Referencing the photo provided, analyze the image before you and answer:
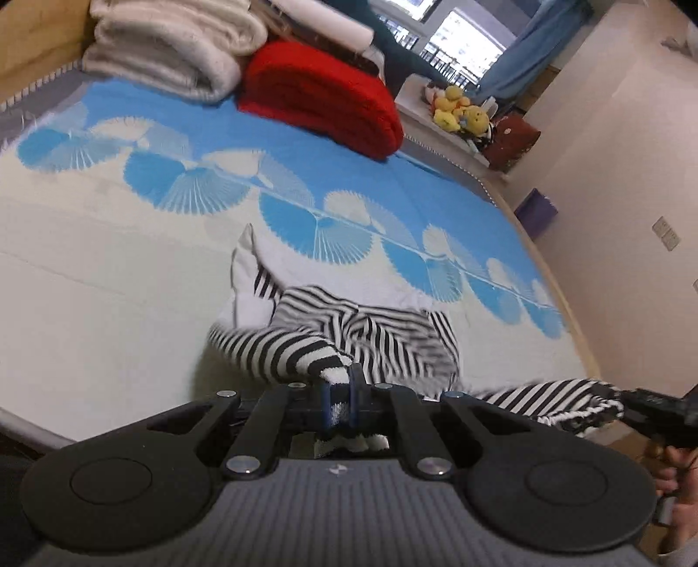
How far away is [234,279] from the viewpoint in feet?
1.538

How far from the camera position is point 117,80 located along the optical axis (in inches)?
24.87

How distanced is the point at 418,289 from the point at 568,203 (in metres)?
1.387

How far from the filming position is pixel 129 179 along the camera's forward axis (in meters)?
0.473

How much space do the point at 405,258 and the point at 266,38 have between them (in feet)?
2.585

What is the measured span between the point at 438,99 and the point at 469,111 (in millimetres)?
183

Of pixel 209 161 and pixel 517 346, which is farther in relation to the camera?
pixel 517 346

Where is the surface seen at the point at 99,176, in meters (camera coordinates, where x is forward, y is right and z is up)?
(0.438, -0.441, 0.212)

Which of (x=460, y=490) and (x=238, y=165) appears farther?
(x=238, y=165)

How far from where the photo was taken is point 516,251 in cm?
125.2

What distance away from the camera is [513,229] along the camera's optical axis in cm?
142.7

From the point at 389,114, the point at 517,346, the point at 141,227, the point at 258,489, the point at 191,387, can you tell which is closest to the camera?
the point at 258,489

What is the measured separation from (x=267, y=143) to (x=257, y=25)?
15.78 inches

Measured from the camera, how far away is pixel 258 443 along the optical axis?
68 millimetres

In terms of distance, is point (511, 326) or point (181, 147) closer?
point (181, 147)

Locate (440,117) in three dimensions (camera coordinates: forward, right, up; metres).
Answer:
(1.440, 0.505, 0.905)

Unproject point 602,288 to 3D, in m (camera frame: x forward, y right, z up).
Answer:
(1.202, 1.260, 0.025)

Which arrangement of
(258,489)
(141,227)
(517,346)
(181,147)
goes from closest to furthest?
1. (258,489)
2. (141,227)
3. (181,147)
4. (517,346)

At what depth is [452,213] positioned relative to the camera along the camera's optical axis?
1.100m

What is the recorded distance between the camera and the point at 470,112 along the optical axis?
1.474 metres

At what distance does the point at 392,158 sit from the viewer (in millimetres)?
1168

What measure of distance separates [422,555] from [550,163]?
2.024 m

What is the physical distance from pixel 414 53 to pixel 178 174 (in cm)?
93.7
